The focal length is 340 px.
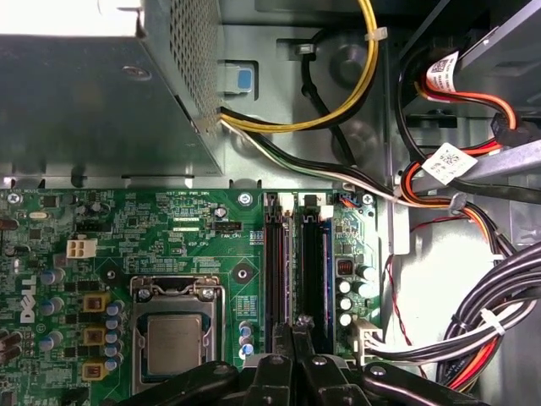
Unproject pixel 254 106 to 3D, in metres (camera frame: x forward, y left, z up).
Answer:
(0.214, 0.010, 0.064)

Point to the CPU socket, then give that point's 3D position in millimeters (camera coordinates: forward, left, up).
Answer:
[174,337], at (186, 53, -72)

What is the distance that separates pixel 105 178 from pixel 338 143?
0.146m

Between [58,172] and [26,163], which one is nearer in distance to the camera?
[26,163]

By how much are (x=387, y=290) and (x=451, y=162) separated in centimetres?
10.7

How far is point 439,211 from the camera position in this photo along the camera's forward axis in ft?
0.711

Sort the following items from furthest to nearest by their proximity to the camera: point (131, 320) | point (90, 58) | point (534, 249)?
1. point (131, 320)
2. point (534, 249)
3. point (90, 58)

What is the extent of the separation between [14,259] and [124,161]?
9.5cm

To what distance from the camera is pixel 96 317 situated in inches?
7.42

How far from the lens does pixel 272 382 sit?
0.088m

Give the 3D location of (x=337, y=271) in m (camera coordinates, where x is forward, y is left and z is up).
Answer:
(0.190, -0.039, -0.036)

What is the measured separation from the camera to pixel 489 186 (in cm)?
13.6

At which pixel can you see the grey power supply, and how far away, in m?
(84,102), 0.087 m

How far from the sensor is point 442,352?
0.149m

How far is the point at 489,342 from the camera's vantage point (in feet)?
0.479

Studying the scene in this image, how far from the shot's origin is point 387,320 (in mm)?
207

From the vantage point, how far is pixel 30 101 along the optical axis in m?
0.086

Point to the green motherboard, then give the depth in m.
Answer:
[144,229], 0.195 m

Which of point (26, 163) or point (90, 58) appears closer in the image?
point (90, 58)

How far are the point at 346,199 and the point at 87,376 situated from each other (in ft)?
0.575
